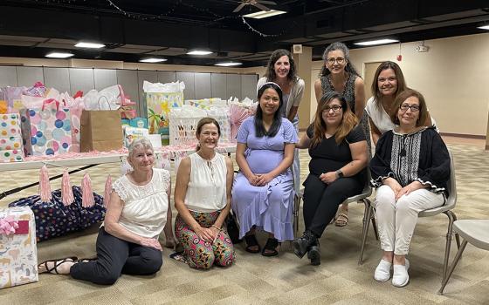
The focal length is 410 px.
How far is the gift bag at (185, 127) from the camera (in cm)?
318.9
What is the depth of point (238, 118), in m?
3.39
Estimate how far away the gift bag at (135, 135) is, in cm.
306.6
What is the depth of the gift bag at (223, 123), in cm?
334.2
